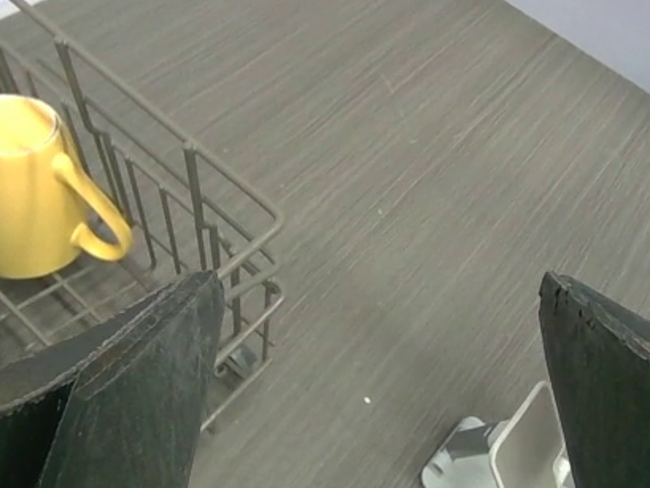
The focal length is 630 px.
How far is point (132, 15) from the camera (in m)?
0.646
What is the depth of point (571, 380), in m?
0.125
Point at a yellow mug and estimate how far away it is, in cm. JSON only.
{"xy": [19, 189], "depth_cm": 36.5}
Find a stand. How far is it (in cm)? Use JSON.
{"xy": [499, 477], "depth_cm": 34.9}
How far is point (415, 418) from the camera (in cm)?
46.7
